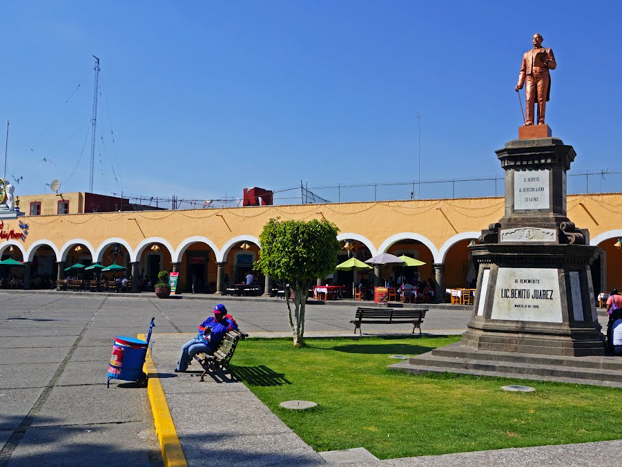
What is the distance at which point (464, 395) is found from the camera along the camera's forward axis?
7312 mm

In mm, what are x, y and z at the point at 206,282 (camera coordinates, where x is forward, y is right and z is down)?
(36869, -6437, 3031)

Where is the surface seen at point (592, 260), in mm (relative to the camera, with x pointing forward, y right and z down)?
(9765, 4602, 446)

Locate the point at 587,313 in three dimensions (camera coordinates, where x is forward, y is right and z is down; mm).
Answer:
(9291, 4303, 1251)

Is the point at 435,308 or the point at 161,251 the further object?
the point at 161,251

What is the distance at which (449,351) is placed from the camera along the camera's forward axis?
9.29 meters

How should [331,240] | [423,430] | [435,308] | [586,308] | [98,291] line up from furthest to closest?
[98,291], [435,308], [331,240], [586,308], [423,430]

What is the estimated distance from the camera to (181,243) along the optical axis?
113 ft

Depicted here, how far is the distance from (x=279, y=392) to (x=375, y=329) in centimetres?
919

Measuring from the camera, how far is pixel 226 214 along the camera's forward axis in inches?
1308

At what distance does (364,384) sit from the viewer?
800 centimetres

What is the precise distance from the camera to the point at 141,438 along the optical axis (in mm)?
5717

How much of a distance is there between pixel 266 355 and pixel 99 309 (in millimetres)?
13397

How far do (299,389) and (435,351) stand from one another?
9.24ft

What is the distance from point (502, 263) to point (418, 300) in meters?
17.7

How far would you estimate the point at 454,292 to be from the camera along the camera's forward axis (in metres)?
25.8

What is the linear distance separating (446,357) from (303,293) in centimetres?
369

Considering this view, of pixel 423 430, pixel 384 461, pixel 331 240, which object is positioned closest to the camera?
pixel 384 461

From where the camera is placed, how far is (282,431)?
18.2ft

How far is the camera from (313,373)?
348 inches

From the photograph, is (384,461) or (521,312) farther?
(521,312)

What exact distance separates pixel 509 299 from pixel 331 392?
3684 millimetres

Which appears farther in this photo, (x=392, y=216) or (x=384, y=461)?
(x=392, y=216)
